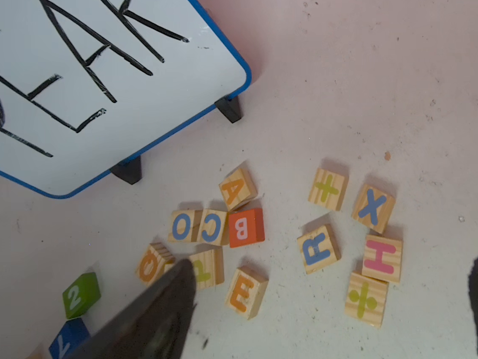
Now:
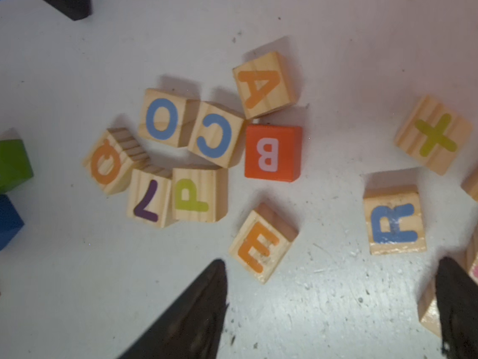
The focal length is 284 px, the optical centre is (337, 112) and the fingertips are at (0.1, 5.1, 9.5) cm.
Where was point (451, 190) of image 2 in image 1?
[349, 221]
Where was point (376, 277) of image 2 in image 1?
[319, 295]
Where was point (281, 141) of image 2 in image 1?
[247, 218]
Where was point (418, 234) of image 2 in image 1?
[330, 251]
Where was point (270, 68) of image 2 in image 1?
[238, 178]
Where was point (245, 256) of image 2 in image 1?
[234, 302]
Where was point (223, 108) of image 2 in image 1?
[215, 209]
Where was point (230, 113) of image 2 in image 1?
[219, 211]
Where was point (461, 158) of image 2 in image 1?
[348, 198]
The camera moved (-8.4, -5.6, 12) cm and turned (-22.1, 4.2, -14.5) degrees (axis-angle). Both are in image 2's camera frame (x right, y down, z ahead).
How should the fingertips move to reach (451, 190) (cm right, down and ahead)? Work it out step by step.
Same point in image 1: (349, 221)
Lens distortion: small
Corrected for the turn = (349, 221) rotated by (22.1, -4.2, 14.5) degrees = (316, 105)
Shift in x = 316 - 451 = -135 px
Pixels from centre = 316 - 337 = -21 px
Depth = (focal length · move right - pixels from centre · move ahead) / shift = (284 · (-8.4) - (-21) · 12) / (-135) = (-2385.6 - (-252)) / (-135) = -2133.6 / (-135) = 15.8 cm
Right of the camera ≈ 6.4 cm
Down from the camera ≈ 4.1 cm
Offset = (right, down, depth) - fingertips = (6.4, 4.1, 15.8) - (0.1, 5.1, 9.5) = (6.3, -1.0, 6.3) cm
Would the fingertips close on that exact spot? no
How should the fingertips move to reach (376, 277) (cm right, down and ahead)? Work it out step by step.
Same point in image 1: (319, 295)
Lens distortion: small
Corrected for the turn = (319, 295) rotated by (22.1, -4.2, 14.5) degrees = (275, 157)
Shift in y = 157 - 277 = -120 px
Pixels from centre = 157 - 112 = 45 px
Depth = (focal length · move down - pixels from centre · move ahead) / shift = (284 · (-5.6) - 45 · 12) / (-120) = (-1590.4 - 540) / (-120) = -2130.4 / (-120) = 17.8 cm
Right of the camera ≈ 2.5 cm
Down from the camera ≈ 9.6 cm
Offset = (right, down, depth) - fingertips = (2.5, 9.6, 17.8) - (0.1, 5.1, 9.5) = (2.4, 4.5, 8.3) cm
Would the fingertips close on that exact spot? no
